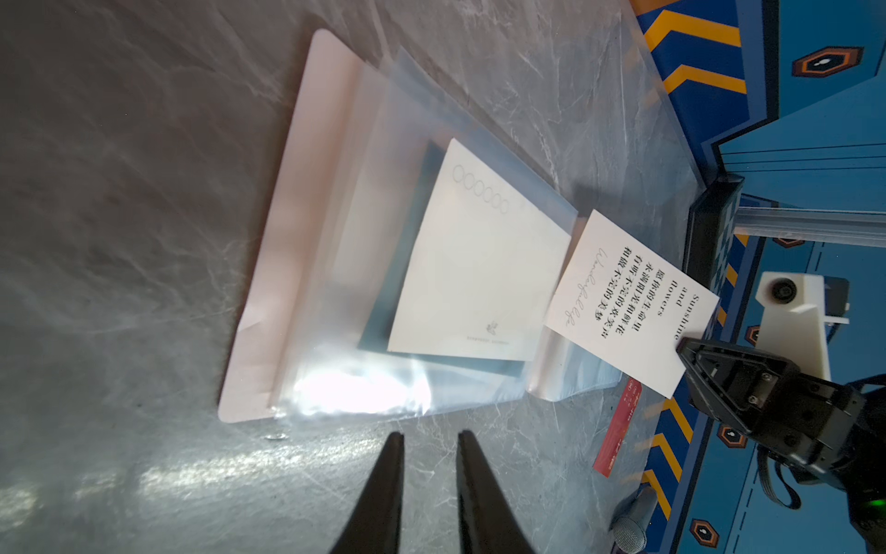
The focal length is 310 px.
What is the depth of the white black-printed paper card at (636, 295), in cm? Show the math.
Physical size ≈ 9.5 cm
Opposite edges: (600, 358), (660, 256)
Size in the image = √((660 - 600)² + (358 - 256)²) = 118 px
Distance from the camera = focal length × physical size / size in the image = 310 × 9.5 / 118 = 25.0 cm
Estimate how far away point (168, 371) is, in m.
0.11
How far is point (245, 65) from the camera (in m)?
0.11
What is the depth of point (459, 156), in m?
0.15
